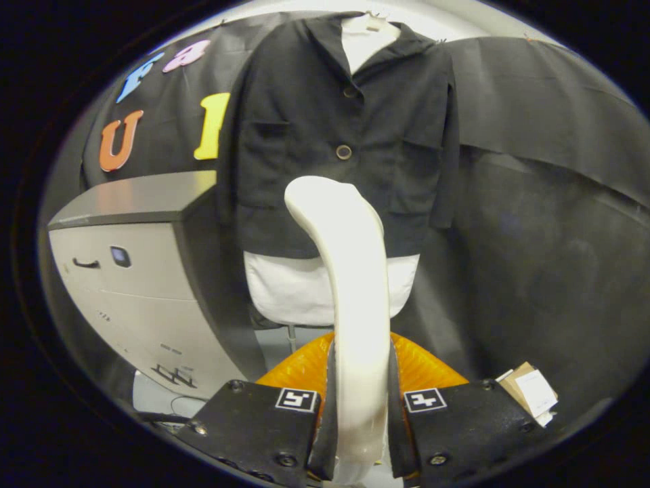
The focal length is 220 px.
Say whether the spot at pixel (484, 150) sits closer to the lens than the spot at pixel (513, 356) does. Yes or no? No.
need distance the spot at pixel (513, 356) to the spot at pixel (530, 285)
Use cm. 21.4 centimetres.
The spot at pixel (484, 341) is how far from the camera? Use cm. 40.0 centimetres.
distance camera the spot at pixel (524, 196)
Use cm. 32.1 centimetres.
I'd like the distance from the camera to the spot at pixel (530, 285). Use cm. 30.9 centimetres.
